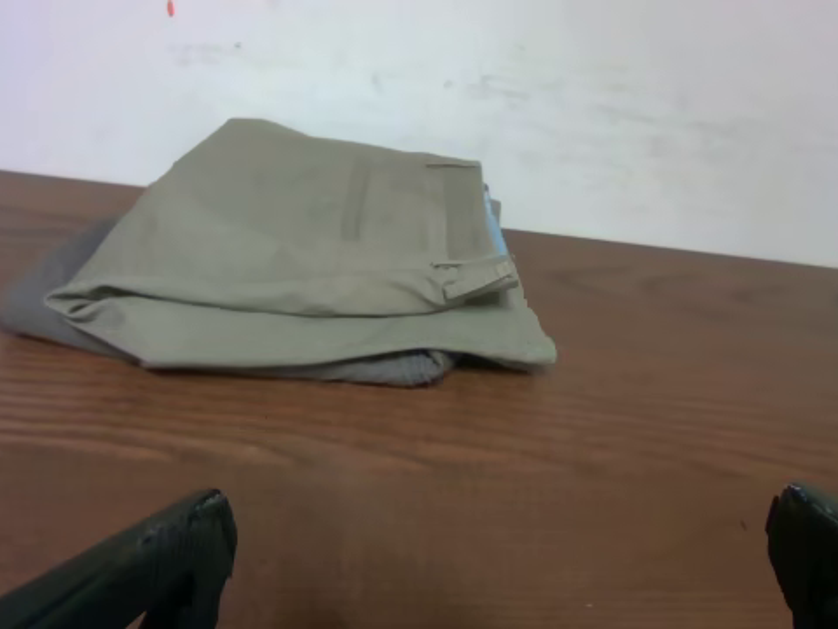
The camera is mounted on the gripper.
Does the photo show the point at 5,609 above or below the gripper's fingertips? below
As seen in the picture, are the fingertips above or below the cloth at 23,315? below
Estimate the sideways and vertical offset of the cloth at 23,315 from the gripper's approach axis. left 0.291 metres, down 0.077 metres
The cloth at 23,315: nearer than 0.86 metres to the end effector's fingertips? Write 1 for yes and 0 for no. 1
